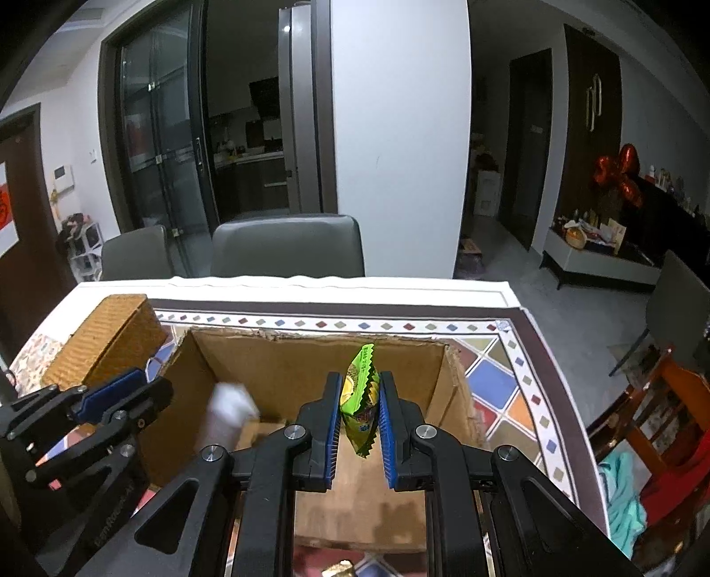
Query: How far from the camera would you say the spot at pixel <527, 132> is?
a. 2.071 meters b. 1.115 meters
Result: a
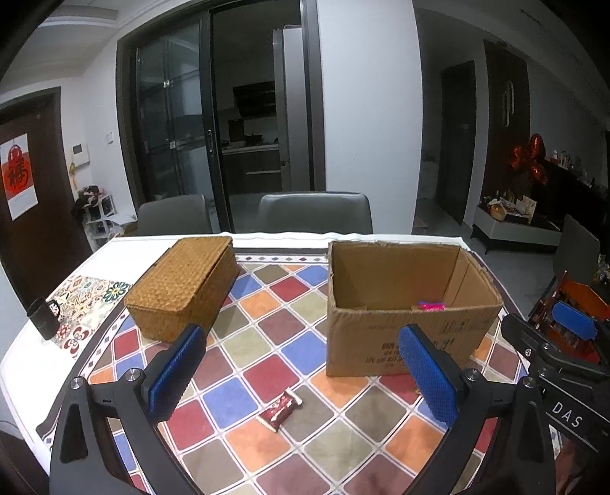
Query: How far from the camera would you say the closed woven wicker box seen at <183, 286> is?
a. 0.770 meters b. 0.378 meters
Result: b
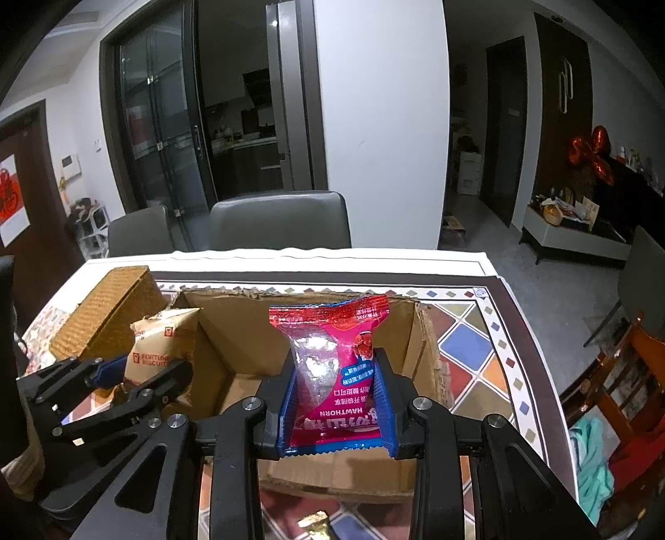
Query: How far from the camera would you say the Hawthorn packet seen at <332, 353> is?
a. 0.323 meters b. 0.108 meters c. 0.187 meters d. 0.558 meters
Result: b
